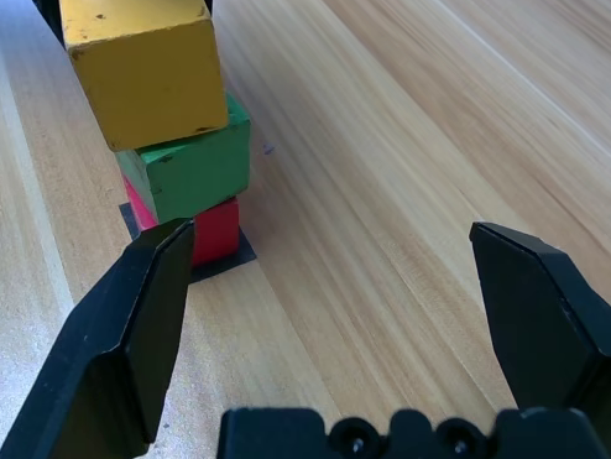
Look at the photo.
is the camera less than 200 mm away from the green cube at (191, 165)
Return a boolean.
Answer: True
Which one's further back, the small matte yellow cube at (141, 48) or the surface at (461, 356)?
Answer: The surface at (461, 356)
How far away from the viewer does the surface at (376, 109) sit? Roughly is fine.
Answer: 297 mm
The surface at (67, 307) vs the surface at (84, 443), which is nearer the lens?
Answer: The surface at (84, 443)
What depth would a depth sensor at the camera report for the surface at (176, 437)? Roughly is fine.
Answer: 183 mm
